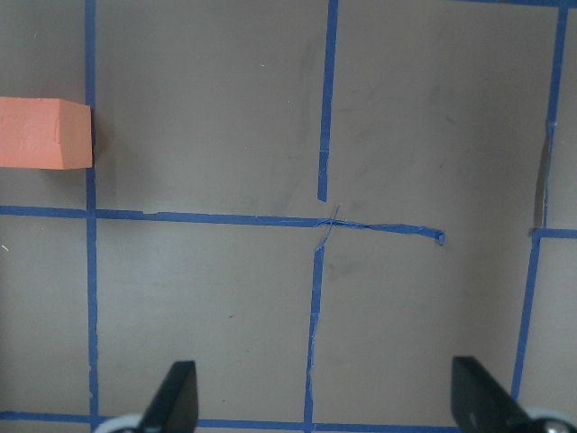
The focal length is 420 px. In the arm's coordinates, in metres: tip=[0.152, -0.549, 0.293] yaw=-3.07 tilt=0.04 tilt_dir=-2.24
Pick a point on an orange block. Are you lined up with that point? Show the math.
Orange block: pixel (45, 133)
Where the gripper would land: (296, 251)
Offset right in the picture ≈ -0.224 m
Offset up in the picture ≈ 0.123 m
Picture right, in the arm's axes = (cos(yaw), sin(yaw)) = (cos(-3.07), sin(-3.07)) = (-0.997, -0.072)
Picture up, in the arm's axes = (-sin(yaw), cos(yaw)) = (0.072, -0.997)
Move = offset right × picture right + offset up × picture up = -0.224 × (-0.997, -0.072) + 0.123 × (0.072, -0.997) = (0.232, -0.107) m
Target = tip + move = (0.152, -0.549) + (0.232, -0.107) = (0.384, -0.656) m
Length of the move = √(0.232² + (-0.107)²) = 0.255 m
Lined up (within 0.02 m)? 0.255 ≥ 0.02, so no
